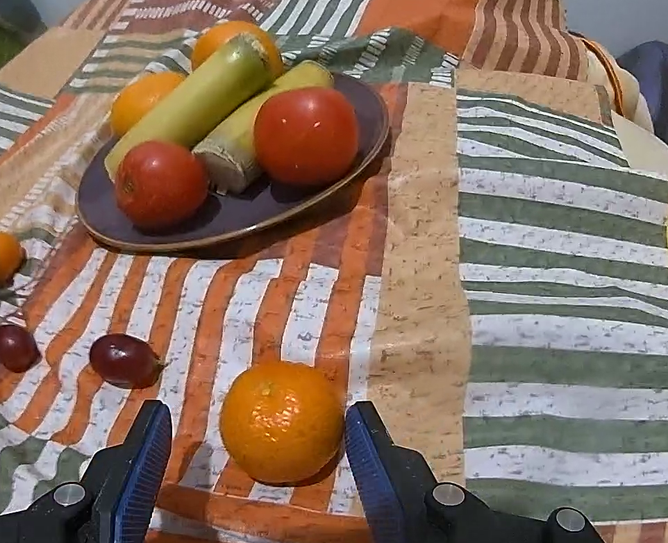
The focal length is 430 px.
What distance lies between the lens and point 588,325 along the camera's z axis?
0.138 m

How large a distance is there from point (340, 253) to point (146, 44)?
0.371m

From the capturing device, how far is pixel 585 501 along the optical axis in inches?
4.55

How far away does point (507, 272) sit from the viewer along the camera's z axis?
0.601ft

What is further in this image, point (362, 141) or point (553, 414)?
point (362, 141)

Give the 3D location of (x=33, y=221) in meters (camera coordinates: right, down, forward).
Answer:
(-0.187, -0.036, 0.222)

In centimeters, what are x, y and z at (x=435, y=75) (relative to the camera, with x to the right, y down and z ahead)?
(8.0, -14.4, 28.9)

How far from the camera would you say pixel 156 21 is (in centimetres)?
40.5

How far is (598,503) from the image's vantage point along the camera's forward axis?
114 mm

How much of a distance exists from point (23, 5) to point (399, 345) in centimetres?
169.5

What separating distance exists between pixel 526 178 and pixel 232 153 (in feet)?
0.480

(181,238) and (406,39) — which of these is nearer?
(181,238)

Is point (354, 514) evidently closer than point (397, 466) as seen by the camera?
No

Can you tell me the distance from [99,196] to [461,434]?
0.749 feet

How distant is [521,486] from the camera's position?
0.118 metres

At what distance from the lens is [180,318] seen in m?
0.163

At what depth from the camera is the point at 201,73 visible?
21.7 centimetres

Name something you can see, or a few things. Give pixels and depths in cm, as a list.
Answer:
- dark plate [323, 189]: 20.0 cm
